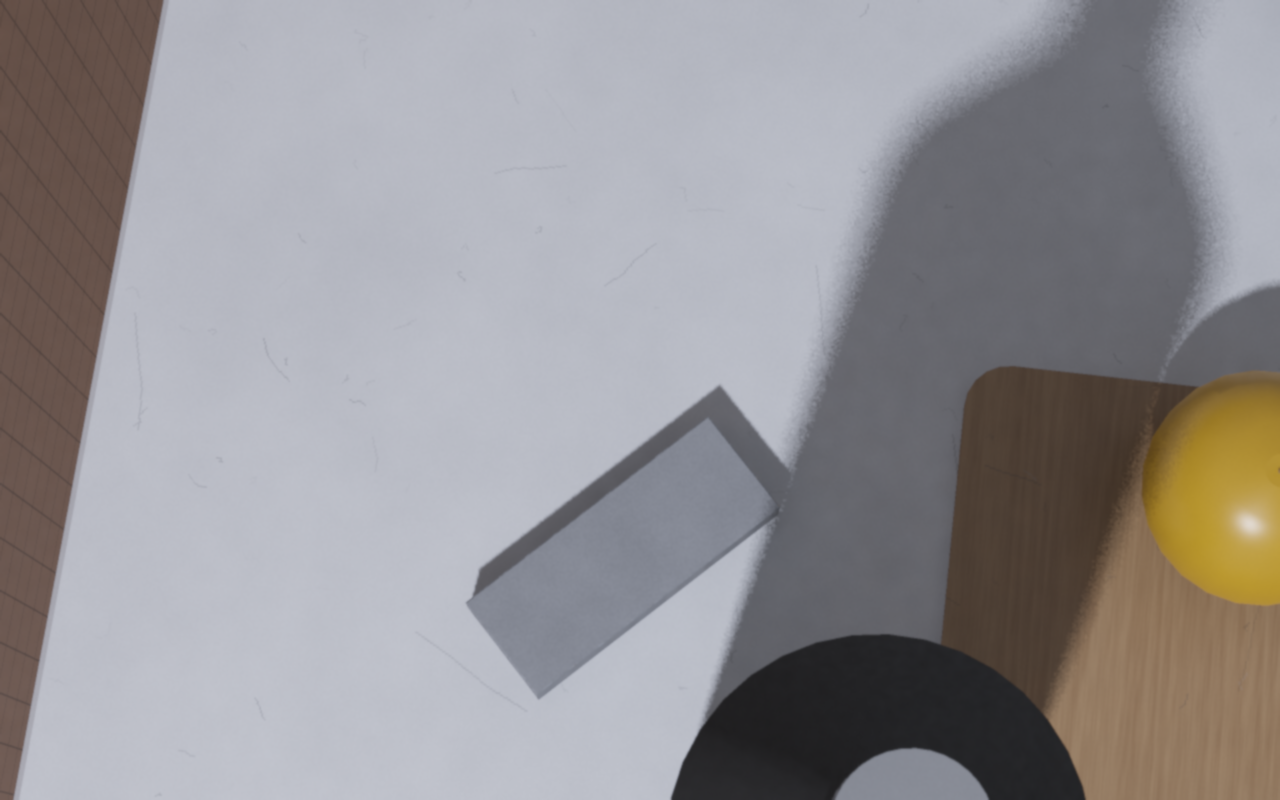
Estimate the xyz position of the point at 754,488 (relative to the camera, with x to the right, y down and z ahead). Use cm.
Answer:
(3.2, 2.5, 84.8)

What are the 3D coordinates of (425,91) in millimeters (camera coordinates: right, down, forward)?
(-64, -91, 886)

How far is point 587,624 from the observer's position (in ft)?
2.76

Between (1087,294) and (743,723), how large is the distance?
30.5 centimetres

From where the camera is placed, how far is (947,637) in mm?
856

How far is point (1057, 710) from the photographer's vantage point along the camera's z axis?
0.85 metres

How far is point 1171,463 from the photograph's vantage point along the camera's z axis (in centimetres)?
81.7

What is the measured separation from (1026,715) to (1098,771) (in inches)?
9.65

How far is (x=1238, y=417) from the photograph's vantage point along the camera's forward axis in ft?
2.66

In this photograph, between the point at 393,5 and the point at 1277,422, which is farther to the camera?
the point at 393,5

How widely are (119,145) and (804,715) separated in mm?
561

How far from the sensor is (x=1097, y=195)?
88.0cm

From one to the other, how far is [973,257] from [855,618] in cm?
11.2

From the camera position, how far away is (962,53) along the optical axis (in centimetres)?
88.8

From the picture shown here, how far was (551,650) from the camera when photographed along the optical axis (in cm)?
84.0

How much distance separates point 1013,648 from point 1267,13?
20.5 cm

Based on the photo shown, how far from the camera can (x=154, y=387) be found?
87.0 centimetres

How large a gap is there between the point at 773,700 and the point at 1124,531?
0.917 ft

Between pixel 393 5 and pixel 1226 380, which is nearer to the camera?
pixel 1226 380

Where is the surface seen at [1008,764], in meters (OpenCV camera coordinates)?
(0.072, 0.072, 0.588)
